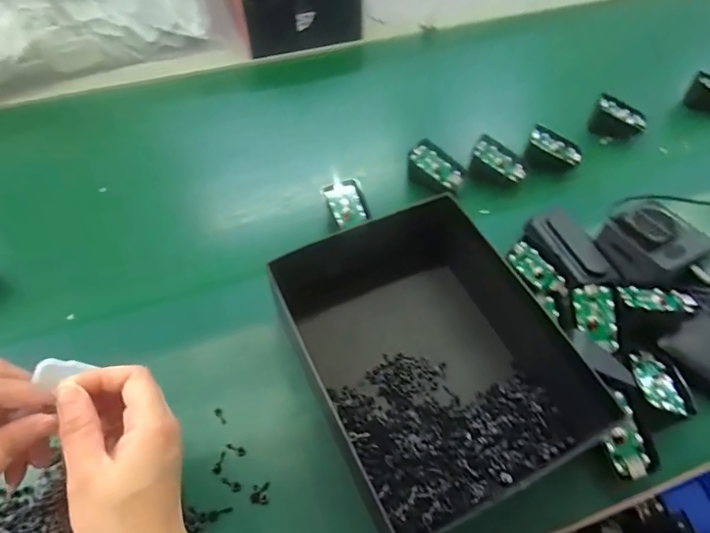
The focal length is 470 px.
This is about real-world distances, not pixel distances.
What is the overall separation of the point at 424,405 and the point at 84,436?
25.4 centimetres

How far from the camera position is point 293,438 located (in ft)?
1.274

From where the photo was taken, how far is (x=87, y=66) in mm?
639

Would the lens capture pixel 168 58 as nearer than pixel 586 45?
Yes

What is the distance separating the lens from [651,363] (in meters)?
0.412

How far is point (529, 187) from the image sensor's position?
561 millimetres

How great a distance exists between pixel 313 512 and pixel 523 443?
0.175 metres

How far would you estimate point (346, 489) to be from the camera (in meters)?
0.366

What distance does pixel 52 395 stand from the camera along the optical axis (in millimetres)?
272

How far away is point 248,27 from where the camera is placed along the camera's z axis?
684mm

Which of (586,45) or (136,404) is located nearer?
(136,404)

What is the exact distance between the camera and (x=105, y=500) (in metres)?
0.244

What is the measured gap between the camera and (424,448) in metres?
0.373

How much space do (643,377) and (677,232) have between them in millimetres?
150

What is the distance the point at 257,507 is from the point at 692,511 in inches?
21.89

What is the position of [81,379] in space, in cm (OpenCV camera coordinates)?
(-16.2, 6.7, 27.8)

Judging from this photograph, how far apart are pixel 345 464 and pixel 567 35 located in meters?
0.781

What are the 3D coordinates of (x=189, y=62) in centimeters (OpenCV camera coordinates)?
(-24.4, -30.1, 69.2)

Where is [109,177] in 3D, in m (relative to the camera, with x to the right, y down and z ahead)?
(-0.294, -0.106, 0.561)

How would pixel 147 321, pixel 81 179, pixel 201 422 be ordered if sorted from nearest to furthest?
pixel 201 422
pixel 147 321
pixel 81 179

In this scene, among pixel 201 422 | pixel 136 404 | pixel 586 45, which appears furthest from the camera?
pixel 586 45

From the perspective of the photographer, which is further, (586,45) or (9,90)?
(586,45)

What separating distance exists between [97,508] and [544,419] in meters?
0.319
